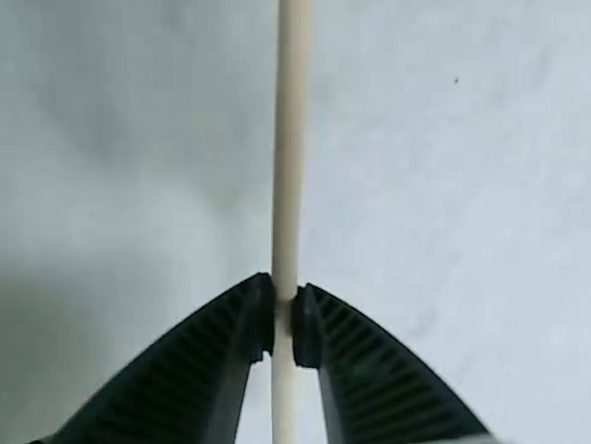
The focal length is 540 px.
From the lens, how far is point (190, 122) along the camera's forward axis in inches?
6.06

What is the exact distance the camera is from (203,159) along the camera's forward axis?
0.156 meters

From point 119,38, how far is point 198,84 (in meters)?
0.023

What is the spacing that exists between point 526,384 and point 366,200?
88mm

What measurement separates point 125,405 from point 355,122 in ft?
0.337

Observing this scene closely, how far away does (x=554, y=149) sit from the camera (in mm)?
172

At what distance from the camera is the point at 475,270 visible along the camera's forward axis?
0.175m

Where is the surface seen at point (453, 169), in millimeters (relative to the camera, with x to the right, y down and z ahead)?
(49, -16, 168)

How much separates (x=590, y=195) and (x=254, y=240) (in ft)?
0.364

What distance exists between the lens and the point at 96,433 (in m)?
0.085

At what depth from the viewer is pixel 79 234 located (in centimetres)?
15.5

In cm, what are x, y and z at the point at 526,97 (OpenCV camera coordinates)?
(7.2, -3.9, 16.8)

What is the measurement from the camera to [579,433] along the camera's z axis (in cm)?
19.2

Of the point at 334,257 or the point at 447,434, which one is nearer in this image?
the point at 447,434

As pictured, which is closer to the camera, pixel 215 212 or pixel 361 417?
pixel 361 417

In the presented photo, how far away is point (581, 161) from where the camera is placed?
0.570ft

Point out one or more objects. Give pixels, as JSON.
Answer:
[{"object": "held chopstick", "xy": [291, 120]}]
